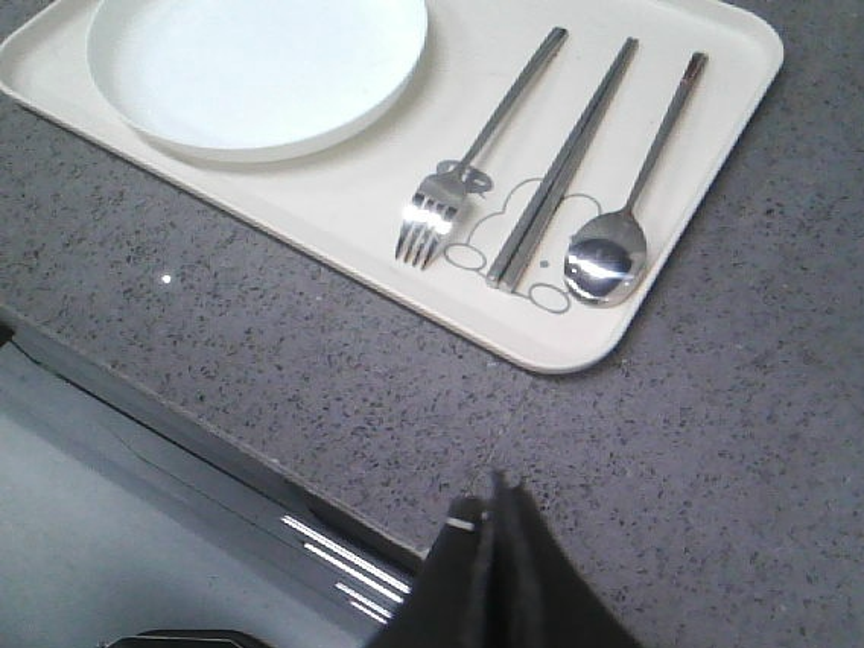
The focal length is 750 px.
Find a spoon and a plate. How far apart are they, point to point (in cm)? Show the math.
Spoon: at (606, 257), depth ~ 35.5 cm
Plate: at (221, 79), depth ~ 41.8 cm
Gap in the image plane ~ 22.9 cm
Depth gap = 41.8 - 35.5 = 6.3 cm
Total distance = sqrt(gap in the image plane**2 + depth gap**2) = sqrt(22.9**2 + 6.3**2) = 23.8 cm
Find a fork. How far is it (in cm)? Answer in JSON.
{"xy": [441, 193], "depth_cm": 37.0}
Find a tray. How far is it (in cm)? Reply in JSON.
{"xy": [332, 204], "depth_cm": 37.9}
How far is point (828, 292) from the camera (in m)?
0.36
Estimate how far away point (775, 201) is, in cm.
38.3
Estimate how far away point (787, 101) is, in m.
0.42
